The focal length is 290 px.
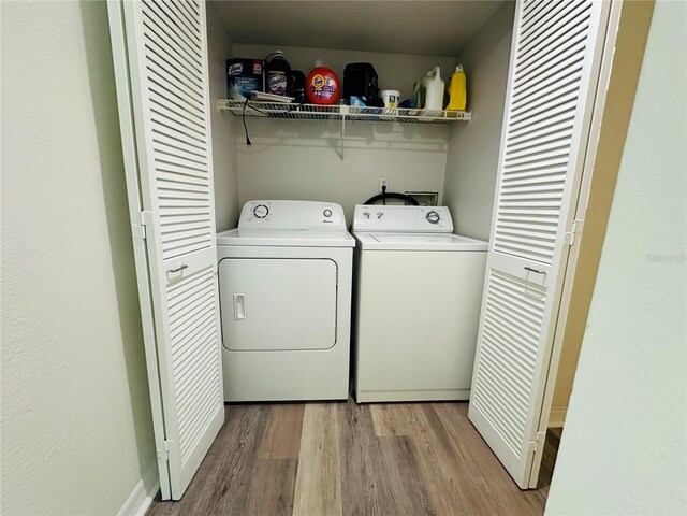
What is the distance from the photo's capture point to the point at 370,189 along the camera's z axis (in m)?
2.48

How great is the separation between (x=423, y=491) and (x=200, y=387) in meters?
1.13

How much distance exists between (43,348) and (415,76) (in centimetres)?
271

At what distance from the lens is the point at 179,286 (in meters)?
1.17

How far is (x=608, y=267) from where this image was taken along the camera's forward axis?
42 centimetres

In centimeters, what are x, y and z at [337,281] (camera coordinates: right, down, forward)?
(-3, 14, 168)

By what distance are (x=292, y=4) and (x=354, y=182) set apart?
1211 millimetres

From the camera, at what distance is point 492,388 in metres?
1.50

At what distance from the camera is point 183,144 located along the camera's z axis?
3.87ft

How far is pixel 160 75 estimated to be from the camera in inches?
40.0

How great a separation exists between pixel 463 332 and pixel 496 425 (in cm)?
50

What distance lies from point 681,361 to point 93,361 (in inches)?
53.0

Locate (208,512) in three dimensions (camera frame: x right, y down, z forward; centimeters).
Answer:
(-55, 104, 118)

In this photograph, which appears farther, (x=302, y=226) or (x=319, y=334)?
(x=302, y=226)

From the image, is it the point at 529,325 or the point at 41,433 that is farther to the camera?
the point at 529,325

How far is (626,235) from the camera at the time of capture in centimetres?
39

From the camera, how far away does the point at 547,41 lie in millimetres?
1154

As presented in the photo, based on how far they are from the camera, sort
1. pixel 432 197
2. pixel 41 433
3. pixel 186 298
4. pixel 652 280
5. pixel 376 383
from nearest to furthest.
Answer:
pixel 652 280 → pixel 41 433 → pixel 186 298 → pixel 376 383 → pixel 432 197

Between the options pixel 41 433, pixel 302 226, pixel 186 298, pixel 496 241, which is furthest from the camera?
pixel 302 226

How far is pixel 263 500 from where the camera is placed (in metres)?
1.24

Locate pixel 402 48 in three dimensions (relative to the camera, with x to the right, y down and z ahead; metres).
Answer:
(0.45, -1.61, 2.22)

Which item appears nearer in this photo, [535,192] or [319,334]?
[535,192]

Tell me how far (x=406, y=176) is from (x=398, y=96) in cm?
64
